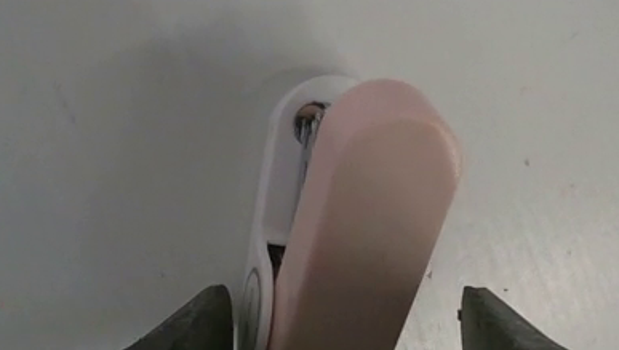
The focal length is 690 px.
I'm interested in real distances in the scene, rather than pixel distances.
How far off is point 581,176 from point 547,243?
2.0 cm

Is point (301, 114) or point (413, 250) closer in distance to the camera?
point (413, 250)

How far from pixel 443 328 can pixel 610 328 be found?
0.160ft

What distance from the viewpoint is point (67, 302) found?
14.6cm

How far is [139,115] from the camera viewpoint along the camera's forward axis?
0.149 meters

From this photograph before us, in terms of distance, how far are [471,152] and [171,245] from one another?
2.89 inches

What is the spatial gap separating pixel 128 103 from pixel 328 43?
0.045 metres

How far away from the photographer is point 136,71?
0.487 ft

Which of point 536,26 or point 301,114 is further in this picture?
point 536,26

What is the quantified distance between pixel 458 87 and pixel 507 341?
0.249 ft

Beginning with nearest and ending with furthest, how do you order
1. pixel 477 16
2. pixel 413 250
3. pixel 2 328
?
1. pixel 413 250
2. pixel 2 328
3. pixel 477 16

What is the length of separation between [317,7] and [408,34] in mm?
22

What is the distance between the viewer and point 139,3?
14.8 cm

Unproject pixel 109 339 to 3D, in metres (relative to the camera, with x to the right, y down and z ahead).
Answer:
(-0.042, 0.035, 0.148)

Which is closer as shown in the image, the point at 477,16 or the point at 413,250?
the point at 413,250

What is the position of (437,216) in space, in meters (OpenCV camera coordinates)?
(0.022, 0.007, 0.115)

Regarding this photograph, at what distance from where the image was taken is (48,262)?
14.5 centimetres

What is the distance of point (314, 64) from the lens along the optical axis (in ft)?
0.515

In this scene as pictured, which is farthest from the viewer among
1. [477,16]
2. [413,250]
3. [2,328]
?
[477,16]

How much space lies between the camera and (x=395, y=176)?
0.111 meters

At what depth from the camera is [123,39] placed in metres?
0.148

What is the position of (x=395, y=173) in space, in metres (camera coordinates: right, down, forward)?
(0.014, 0.000, 0.111)

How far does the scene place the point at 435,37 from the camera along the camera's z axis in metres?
0.164
